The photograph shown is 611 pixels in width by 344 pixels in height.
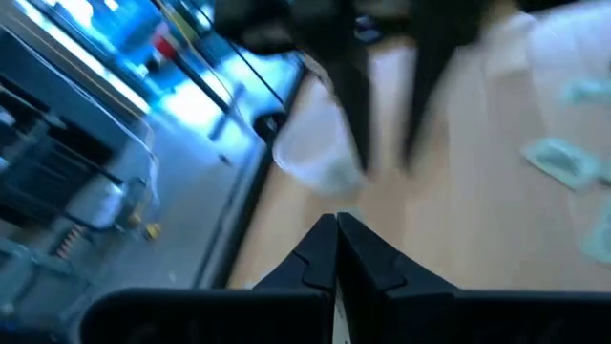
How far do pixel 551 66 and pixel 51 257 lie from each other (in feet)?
10.91

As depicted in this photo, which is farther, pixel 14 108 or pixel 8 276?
pixel 14 108

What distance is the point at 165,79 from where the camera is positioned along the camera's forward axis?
426.3 cm

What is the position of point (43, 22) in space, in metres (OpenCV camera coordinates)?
(-3.130, -1.806, 3.617)

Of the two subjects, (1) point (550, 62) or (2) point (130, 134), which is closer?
(1) point (550, 62)

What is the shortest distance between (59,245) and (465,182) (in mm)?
4036

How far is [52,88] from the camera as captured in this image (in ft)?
11.63

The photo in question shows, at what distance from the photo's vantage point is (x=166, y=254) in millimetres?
2216

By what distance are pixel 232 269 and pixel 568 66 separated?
0.48 metres

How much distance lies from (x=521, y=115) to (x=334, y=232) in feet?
1.13

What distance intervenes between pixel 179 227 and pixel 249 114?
3.846 feet

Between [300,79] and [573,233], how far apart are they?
531mm

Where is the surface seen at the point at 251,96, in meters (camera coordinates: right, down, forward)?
(-0.562, -0.788, 3.077)

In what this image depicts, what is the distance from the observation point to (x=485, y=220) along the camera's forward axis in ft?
0.95

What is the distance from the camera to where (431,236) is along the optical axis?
1.011 feet

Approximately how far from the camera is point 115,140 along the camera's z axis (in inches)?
157.85

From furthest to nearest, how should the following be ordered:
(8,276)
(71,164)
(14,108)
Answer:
(71,164), (14,108), (8,276)

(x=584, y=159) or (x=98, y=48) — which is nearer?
(x=584, y=159)

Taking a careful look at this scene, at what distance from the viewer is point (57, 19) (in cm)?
364.5

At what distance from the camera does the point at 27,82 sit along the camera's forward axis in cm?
335.9

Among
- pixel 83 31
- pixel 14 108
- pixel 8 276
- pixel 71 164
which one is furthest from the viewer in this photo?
pixel 83 31

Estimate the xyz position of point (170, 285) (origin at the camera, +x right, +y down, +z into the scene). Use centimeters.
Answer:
(-88.2, 70.6, 196.6)

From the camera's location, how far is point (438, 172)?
34.9cm
